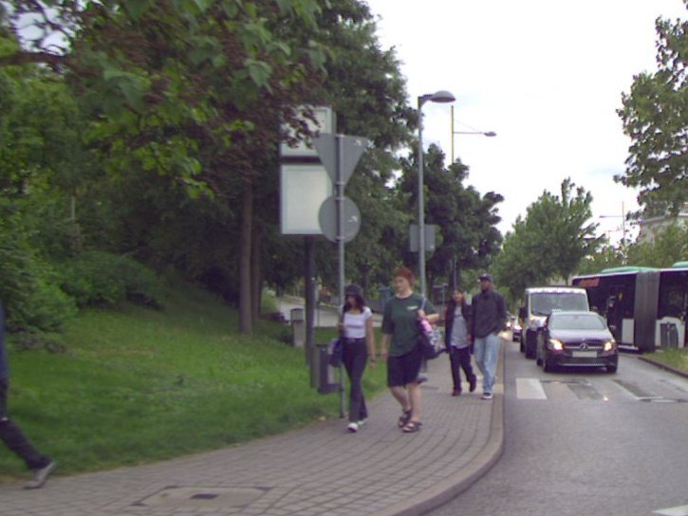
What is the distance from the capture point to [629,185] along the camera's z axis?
74.8 ft

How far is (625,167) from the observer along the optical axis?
872 inches

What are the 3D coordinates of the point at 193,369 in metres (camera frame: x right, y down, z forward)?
(-2.41, 1.77, 15.83)

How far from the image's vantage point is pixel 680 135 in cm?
2334

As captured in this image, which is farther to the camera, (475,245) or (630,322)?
(475,245)

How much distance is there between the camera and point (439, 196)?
132 ft

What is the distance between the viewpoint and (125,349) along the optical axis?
16.9 meters

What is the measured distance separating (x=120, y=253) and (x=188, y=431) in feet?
80.2

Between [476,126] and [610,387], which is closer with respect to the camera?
[610,387]

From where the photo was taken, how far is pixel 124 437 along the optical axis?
921 cm

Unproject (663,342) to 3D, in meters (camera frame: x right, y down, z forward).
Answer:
(9.64, 2.43, 27.33)

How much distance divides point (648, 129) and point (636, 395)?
360 inches

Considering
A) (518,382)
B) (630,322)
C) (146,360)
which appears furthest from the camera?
(630,322)

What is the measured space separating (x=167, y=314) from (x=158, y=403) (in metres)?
14.6

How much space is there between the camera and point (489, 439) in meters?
9.74

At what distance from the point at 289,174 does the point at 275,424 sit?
969 cm

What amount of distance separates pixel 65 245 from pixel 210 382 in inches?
433

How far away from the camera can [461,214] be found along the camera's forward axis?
41.4m

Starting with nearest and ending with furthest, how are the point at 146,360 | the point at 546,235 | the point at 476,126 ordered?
the point at 146,360, the point at 476,126, the point at 546,235

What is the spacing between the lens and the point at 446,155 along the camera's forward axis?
132ft

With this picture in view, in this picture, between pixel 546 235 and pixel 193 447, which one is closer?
pixel 193 447

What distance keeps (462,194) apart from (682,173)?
19.4 m

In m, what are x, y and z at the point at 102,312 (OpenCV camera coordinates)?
(-5.57, 1.26, 23.03)
